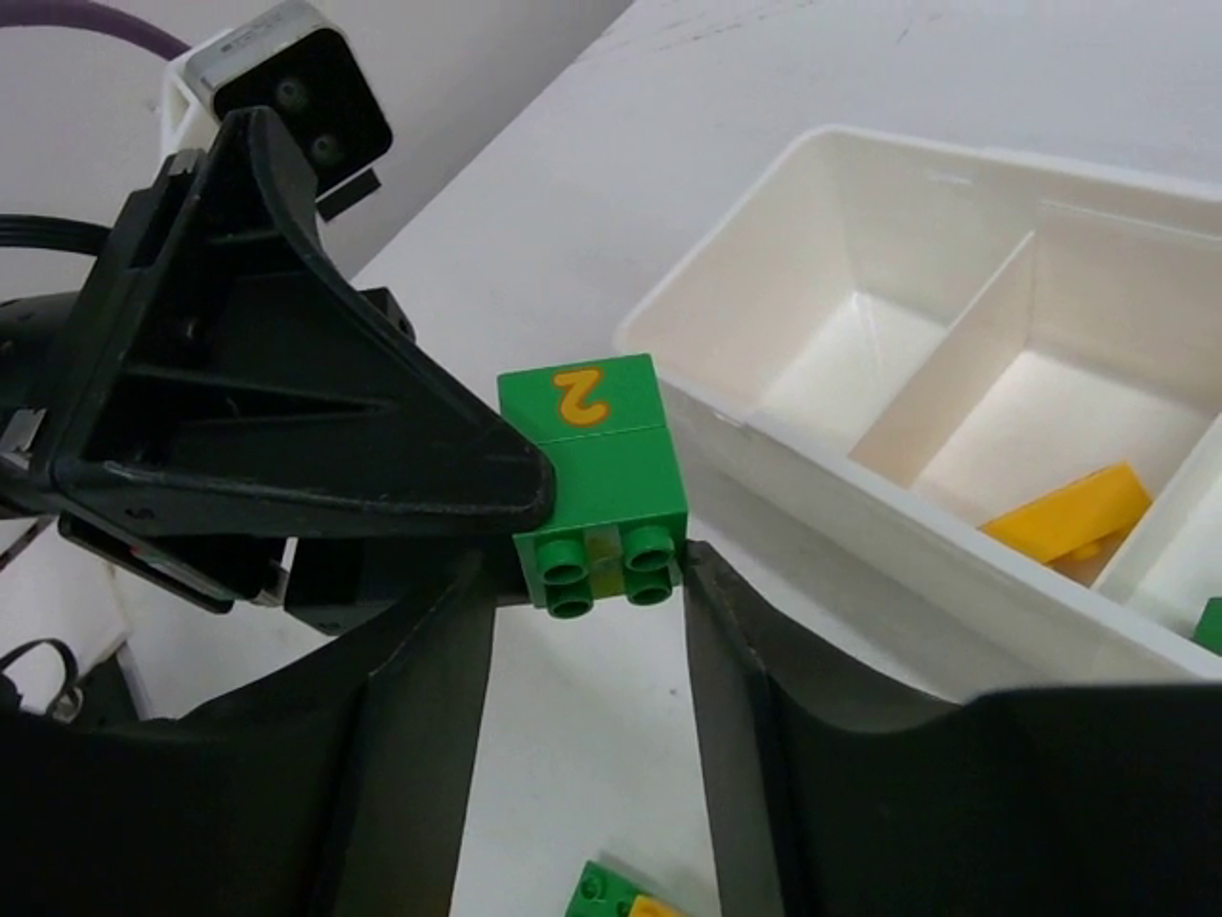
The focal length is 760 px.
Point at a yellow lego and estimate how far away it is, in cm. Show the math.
Position in the image: (1066, 524)
Endpoints: (1056, 492), (1087, 558)
Size in pixels = sqrt((1087 - 1056)^2 + (558 - 492)^2) = 73 px
True size: about 2.4 cm
Distance = focal length * true size / size in pixels = 760 * 2.4 / 73 = 25.0 cm
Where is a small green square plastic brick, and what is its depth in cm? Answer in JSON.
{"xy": [604, 893], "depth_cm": 27.5}
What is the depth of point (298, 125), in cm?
21.4
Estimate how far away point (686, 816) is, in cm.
28.8
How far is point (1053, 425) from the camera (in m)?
0.30
